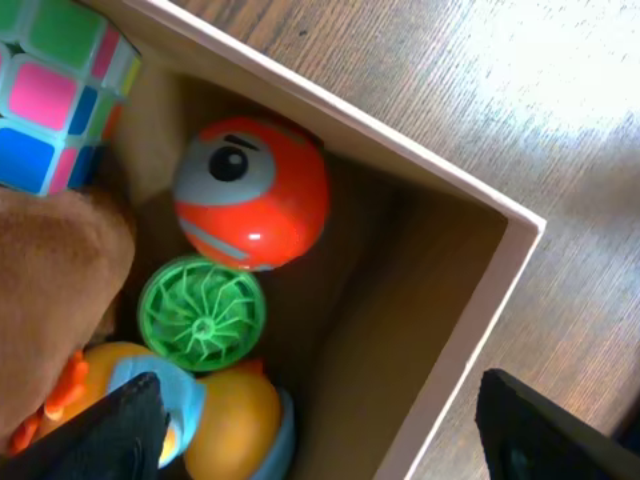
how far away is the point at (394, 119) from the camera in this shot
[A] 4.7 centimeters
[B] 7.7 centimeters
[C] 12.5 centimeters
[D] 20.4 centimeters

[D] 20.4 centimeters

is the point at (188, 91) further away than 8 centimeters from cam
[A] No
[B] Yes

[B] Yes

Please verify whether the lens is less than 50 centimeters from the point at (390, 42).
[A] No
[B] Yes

[B] Yes

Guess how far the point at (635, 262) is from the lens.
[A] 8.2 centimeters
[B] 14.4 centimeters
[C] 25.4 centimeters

[C] 25.4 centimeters

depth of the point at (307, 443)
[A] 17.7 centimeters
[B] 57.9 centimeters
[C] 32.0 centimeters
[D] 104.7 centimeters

[A] 17.7 centimeters

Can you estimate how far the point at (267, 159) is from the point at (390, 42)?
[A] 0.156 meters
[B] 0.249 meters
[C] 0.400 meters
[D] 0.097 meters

[D] 0.097 meters

